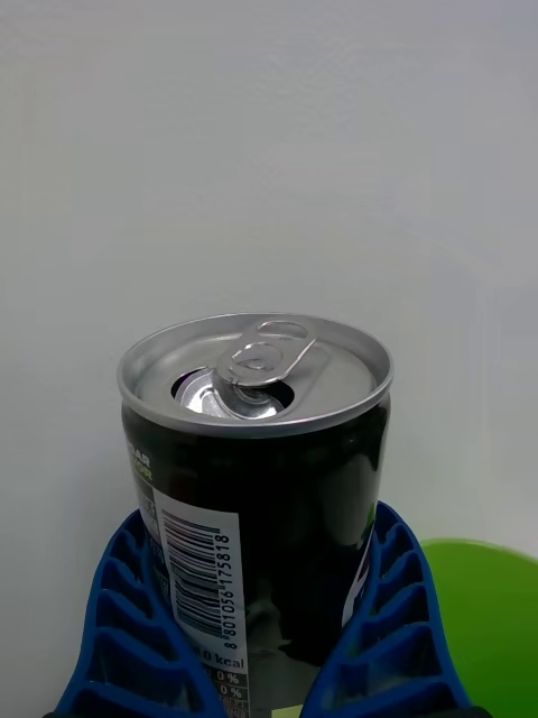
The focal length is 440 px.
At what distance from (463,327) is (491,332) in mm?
32

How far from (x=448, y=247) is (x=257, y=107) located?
13.9cm

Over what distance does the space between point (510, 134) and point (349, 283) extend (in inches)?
5.29

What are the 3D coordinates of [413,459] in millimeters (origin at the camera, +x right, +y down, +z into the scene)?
(107, 72, 322)

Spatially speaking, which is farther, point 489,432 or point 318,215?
point 489,432

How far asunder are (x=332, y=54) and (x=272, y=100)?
0.04 meters

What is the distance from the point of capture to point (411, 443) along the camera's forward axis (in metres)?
0.32

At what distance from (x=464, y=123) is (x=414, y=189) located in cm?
4.5

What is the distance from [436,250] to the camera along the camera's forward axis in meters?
0.27

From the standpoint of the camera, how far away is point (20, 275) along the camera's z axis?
227 mm

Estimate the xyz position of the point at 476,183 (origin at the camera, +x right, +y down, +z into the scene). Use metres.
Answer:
(0.127, -0.108, 0.264)

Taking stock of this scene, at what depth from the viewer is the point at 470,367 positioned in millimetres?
319

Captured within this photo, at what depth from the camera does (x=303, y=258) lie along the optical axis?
0.25 metres

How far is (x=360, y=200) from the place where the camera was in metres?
0.25

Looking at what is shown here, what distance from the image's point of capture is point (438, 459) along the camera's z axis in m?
0.34

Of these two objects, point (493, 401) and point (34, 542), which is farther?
point (493, 401)

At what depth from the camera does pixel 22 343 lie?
9.26 inches

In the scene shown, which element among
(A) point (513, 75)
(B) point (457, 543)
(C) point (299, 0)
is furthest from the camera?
(B) point (457, 543)

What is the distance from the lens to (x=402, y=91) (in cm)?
24.2

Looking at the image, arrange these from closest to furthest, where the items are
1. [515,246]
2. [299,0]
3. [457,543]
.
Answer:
[299,0], [515,246], [457,543]

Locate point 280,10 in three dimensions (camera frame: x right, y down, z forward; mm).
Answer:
(7, -181, 226)

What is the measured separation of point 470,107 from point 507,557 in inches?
12.13

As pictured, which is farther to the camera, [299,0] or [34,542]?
[34,542]
